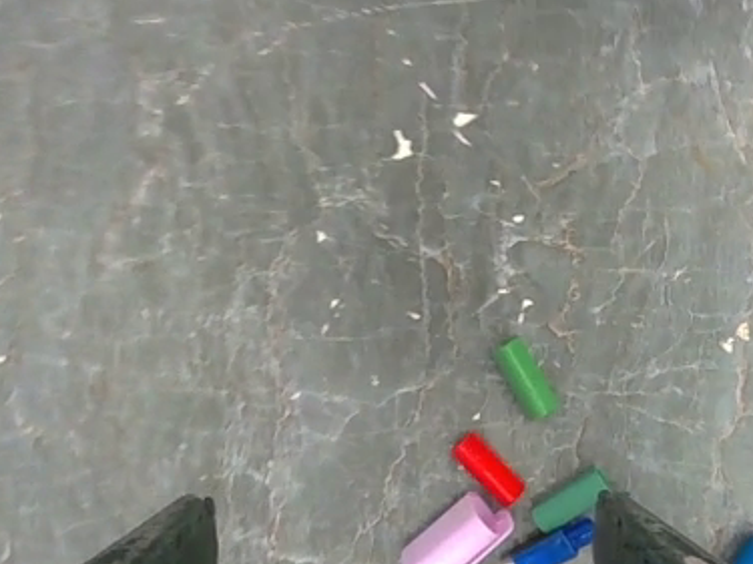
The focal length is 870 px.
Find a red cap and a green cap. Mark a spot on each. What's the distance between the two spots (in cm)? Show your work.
Red cap: at (484, 466), depth ~ 33.2 cm
Green cap: at (569, 500), depth ~ 32.5 cm
Offset in the image plane ~ 3.3 cm
Depth offset = 33.2 - 32.5 = 0.7 cm
Straight-line distance = sqrt(offset in the image plane**2 + depth offset**2) = sqrt(3.3**2 + 0.7**2) = 3.4 cm
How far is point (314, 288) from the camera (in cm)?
34.4
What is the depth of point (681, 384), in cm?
32.1
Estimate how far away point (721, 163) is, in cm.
30.7
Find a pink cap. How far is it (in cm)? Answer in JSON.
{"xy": [454, 542], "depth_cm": 32.5}
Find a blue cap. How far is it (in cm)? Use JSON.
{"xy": [547, 552], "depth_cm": 32.7}
